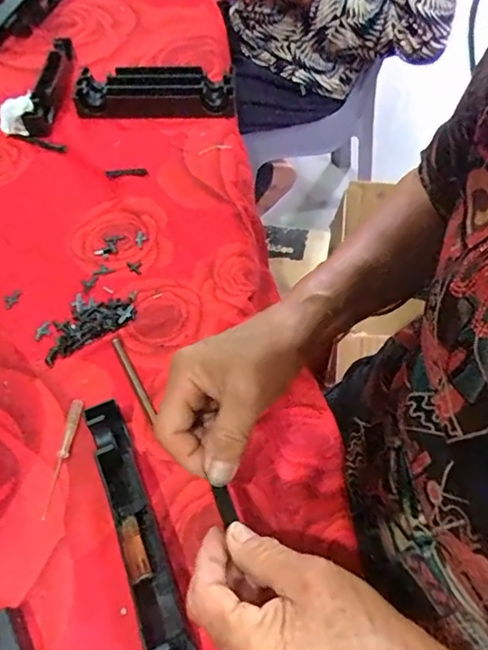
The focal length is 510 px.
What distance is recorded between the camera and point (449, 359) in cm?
26.6

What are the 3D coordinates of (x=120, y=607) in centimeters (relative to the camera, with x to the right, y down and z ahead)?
(-7.3, 16.7, 31.0)

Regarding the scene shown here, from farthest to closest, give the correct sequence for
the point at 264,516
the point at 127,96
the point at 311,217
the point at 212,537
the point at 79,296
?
1. the point at 311,217
2. the point at 127,96
3. the point at 79,296
4. the point at 264,516
5. the point at 212,537

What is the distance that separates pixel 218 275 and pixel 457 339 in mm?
259

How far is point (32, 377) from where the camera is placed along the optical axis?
41.6 centimetres

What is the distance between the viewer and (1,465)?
36.2 centimetres

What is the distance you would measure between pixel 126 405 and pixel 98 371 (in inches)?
1.64

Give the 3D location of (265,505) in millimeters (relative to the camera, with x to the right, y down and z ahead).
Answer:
(14, 121, 349)

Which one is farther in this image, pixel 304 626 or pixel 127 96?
pixel 127 96

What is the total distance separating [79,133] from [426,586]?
1.912 ft

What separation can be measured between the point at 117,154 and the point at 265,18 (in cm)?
42.7

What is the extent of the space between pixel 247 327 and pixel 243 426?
2.32 inches

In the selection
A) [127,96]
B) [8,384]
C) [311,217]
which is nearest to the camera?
[8,384]

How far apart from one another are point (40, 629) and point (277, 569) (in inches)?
6.04

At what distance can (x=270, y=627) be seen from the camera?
0.734 feet

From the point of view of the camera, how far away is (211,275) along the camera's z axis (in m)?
0.47

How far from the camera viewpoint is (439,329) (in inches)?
10.80

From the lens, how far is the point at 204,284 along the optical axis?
46.5 cm

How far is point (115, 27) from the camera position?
2.513ft

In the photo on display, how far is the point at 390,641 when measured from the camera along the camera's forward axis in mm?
221

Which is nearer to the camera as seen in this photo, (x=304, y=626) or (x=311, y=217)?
(x=304, y=626)

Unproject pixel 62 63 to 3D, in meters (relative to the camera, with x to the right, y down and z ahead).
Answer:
(-0.240, -0.346, 0.672)

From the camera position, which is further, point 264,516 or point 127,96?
point 127,96
